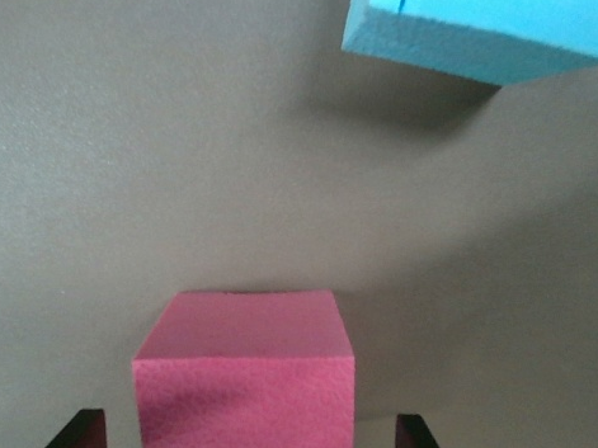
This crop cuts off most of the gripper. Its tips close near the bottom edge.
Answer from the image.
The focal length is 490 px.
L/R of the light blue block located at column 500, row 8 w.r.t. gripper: right
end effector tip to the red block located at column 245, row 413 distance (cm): 3.4
